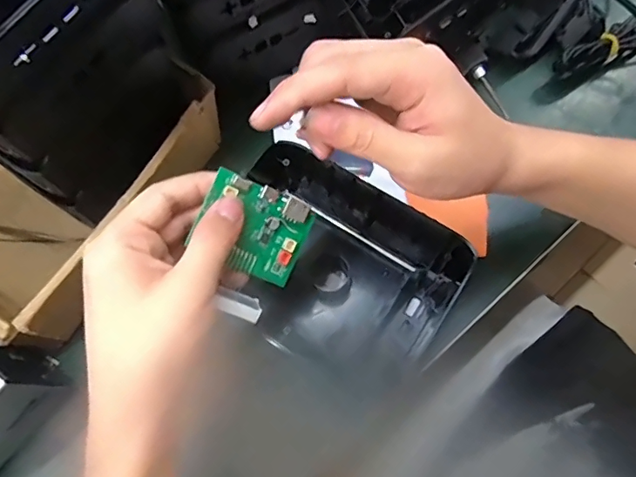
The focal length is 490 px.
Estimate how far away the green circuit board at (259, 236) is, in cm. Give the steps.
Opposite edges: (201, 206), (300, 250)
Real span ≈ 5.7 cm
Span in the image = sqrt((300 - 201)^2 + (250 - 206)^2) = 108 px
Depth = focal length * real span / span in the image = 490 * 5.7 / 108 = 25.9 cm
